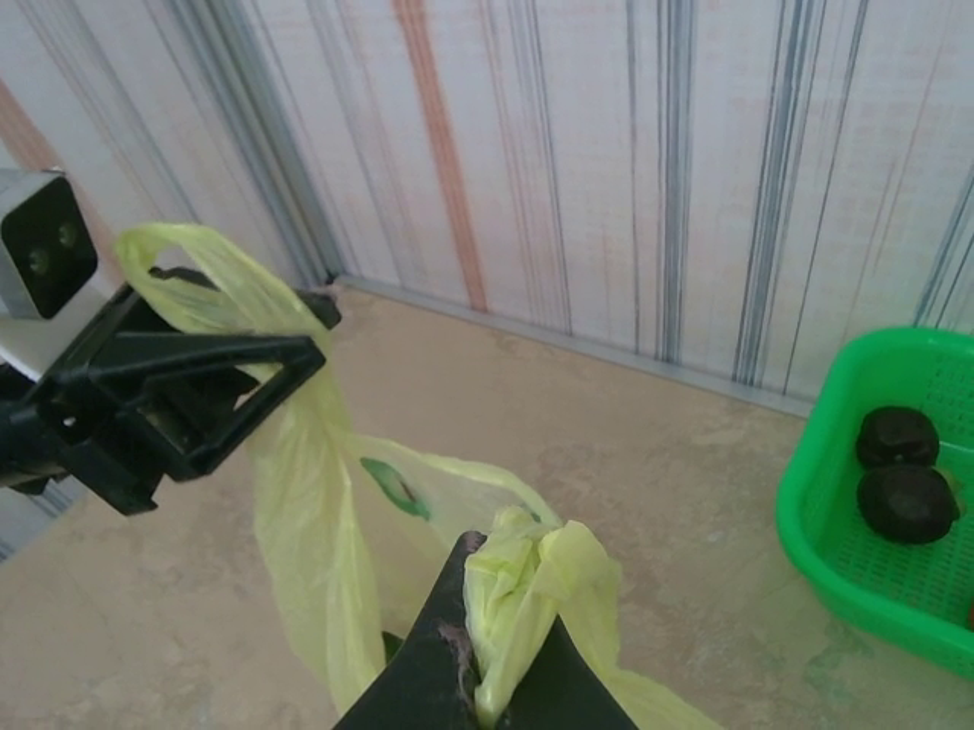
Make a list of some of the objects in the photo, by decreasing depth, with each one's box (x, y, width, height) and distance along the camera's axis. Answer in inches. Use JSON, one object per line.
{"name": "dark purple vegetable", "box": [855, 406, 84, 62], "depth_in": 18.7}
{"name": "dark purple vegetable", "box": [857, 464, 103, 80], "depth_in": 17.0}
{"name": "green plastic basket", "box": [776, 328, 198, 350], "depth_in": 16.9}

